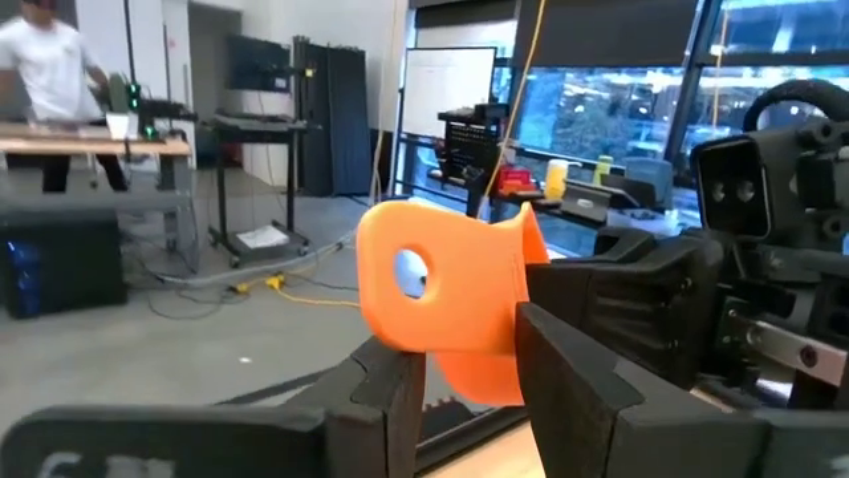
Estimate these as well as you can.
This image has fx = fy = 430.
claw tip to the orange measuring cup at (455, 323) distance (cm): 1.9
